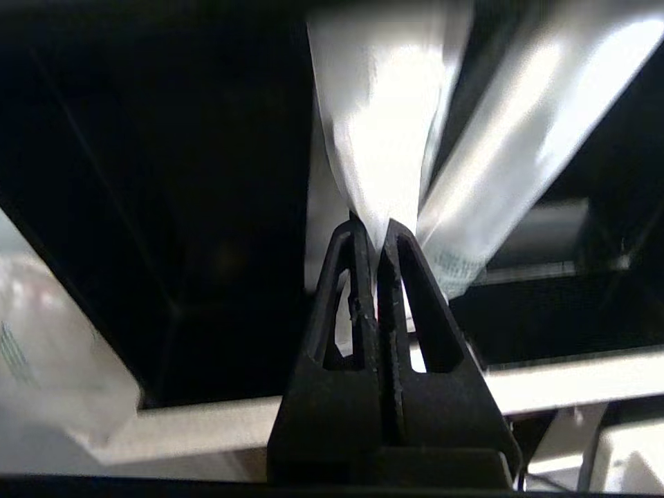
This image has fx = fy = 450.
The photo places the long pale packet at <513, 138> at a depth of 125 millimetres.
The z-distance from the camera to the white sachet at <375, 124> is 109 millimetres.
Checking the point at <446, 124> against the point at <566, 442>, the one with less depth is the point at <446, 124>.
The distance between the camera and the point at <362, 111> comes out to 107 millimetres.
